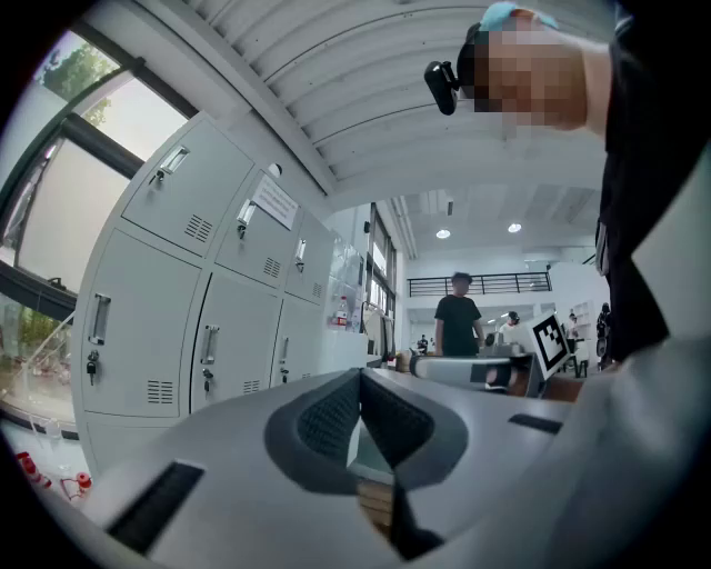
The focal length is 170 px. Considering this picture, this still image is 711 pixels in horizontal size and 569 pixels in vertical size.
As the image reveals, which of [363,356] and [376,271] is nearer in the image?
[363,356]

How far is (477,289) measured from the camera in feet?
15.680

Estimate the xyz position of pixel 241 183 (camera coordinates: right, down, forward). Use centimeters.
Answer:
(-40.3, -35.3, 47.0)

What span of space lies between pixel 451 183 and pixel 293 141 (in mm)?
1406

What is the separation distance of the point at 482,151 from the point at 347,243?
143.8cm

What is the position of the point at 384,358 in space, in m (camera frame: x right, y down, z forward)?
(0.404, 1.058, 2.254)

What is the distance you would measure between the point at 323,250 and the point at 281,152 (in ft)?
3.519

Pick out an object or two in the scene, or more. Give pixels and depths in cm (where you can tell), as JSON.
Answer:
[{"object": "person", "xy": [458, 323]}, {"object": "lockers", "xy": [211, 332], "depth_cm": 37.9}]

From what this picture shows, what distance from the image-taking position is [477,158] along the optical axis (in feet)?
3.430

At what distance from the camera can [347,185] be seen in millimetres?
1627

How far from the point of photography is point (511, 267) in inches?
169.16

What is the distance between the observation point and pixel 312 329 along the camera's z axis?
2.609 ft

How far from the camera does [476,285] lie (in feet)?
15.822

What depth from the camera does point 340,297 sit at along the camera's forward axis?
109.8 centimetres

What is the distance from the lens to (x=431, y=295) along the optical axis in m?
5.239

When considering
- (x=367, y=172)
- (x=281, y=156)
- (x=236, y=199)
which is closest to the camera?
(x=236, y=199)

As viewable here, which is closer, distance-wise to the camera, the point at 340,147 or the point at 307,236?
the point at 307,236

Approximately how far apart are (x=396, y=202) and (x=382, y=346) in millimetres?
3754
